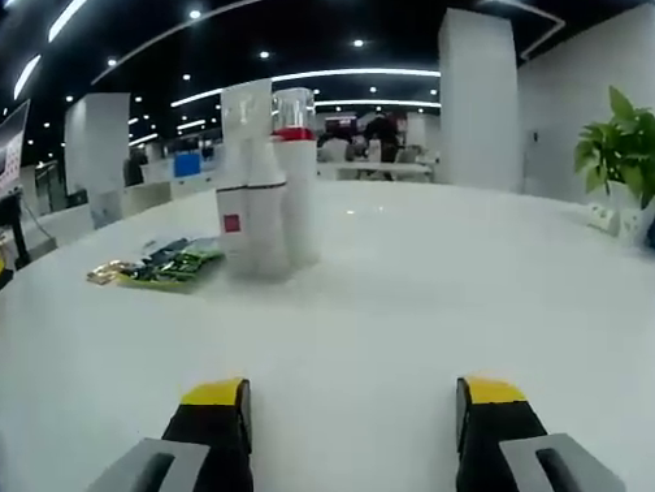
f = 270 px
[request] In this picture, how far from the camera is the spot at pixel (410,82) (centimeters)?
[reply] Looks like 412.1cm.
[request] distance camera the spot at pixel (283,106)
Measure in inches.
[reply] Estimated at 9.0in.
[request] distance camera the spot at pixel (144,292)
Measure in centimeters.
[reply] 22.6cm from the camera.
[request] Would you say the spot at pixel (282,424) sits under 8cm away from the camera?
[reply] No
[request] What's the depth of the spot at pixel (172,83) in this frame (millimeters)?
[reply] Roughly 3896mm.
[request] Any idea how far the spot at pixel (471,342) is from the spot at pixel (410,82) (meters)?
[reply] Roughly 5.146m in a straight line.
